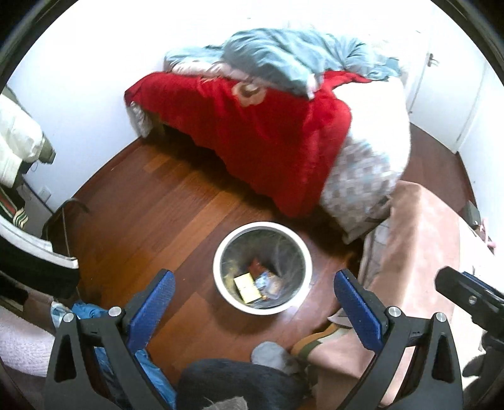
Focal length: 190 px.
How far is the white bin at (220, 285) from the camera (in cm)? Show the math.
Real size ≈ 24.8 cm
Opposite edges: (212, 268), (312, 268)
Apparent size = 312 − 212 = 100 px
Depth = focal length × real size ÷ apparent size = 190 × 24.8 ÷ 100 = 47.1 cm
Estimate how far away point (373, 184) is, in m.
0.476
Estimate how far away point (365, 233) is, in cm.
67.9
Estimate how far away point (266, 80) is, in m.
0.524
